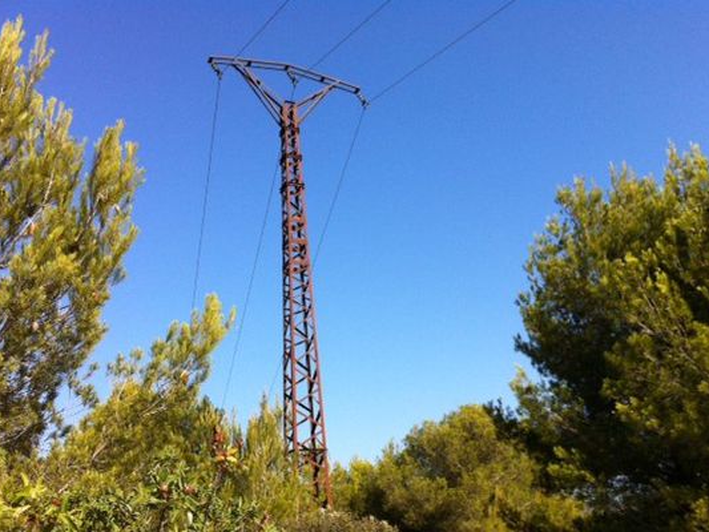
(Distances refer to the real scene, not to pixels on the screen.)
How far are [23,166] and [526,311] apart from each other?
28.3 feet

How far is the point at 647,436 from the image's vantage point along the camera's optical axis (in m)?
8.37

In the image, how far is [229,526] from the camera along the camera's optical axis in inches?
134

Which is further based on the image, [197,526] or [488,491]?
[488,491]

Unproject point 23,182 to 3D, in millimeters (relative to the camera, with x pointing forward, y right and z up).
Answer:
(7158, -4011, 1007)

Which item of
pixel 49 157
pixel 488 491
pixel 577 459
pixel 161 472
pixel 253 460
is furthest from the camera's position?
pixel 488 491

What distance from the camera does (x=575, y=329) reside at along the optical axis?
10494mm

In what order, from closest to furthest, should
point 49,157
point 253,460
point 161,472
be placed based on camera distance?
point 161,472 → point 49,157 → point 253,460

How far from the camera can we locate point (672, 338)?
743 centimetres

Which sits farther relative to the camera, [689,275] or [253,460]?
[253,460]

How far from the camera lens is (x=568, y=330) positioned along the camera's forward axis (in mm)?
10512

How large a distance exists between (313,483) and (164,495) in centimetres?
1355

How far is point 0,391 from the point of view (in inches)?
278

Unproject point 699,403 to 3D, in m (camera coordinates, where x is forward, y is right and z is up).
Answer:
(7.00, 4.18, -1.67)

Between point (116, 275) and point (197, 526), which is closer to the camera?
point (197, 526)

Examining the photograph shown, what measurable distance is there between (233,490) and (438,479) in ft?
58.8

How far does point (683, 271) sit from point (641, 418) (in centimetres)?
223

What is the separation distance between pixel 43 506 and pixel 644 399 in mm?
7299

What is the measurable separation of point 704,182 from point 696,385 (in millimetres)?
3930

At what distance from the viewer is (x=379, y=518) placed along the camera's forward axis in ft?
91.1

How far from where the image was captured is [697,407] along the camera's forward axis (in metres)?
6.97

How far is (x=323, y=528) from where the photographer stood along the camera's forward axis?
12914mm

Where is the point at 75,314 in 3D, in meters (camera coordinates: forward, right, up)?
(7.84, -3.71, -0.64)
